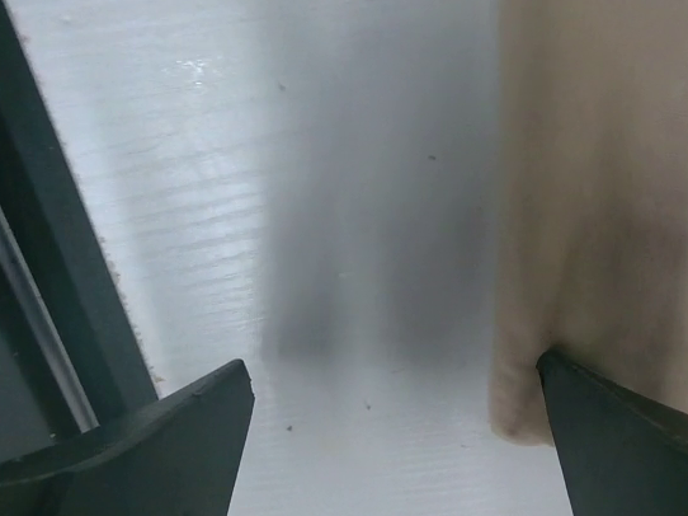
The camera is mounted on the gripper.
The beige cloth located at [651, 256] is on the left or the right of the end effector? Right
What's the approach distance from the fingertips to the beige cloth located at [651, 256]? 24 mm
